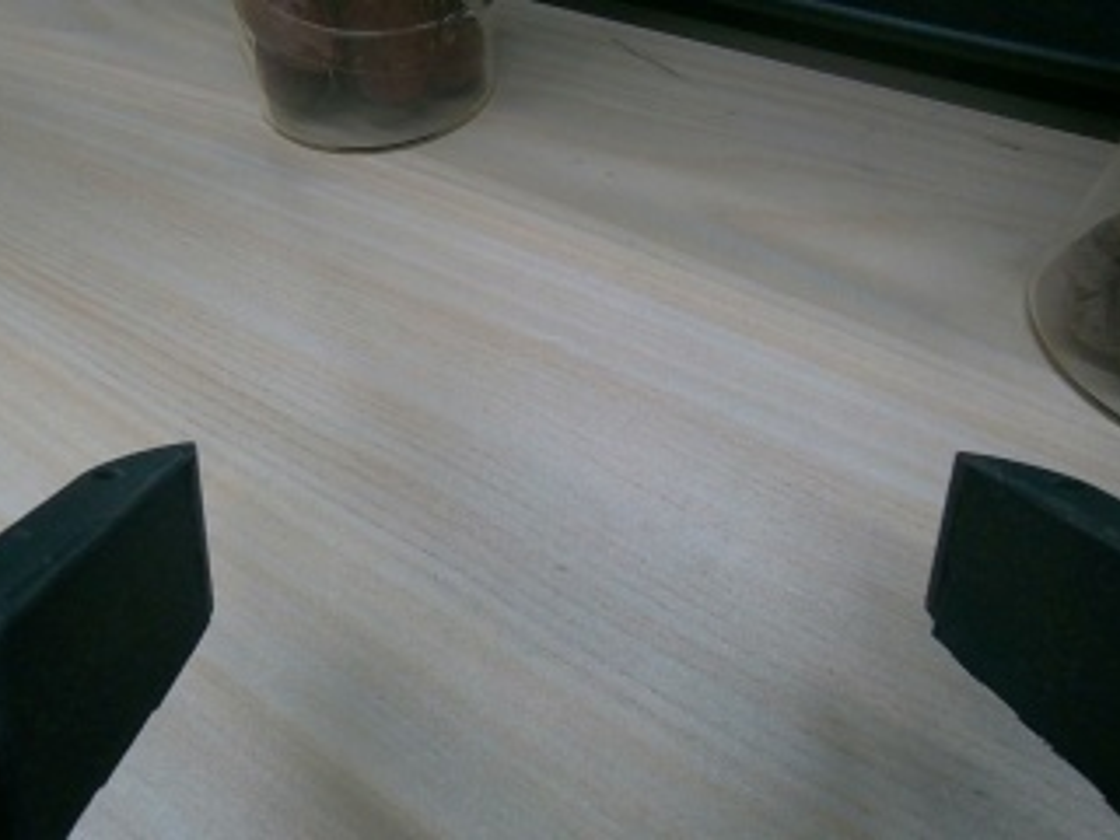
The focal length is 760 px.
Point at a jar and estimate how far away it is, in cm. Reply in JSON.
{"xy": [369, 64], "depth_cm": 18.1}
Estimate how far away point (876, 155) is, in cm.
18.5
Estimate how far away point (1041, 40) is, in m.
0.184
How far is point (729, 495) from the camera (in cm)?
13.1
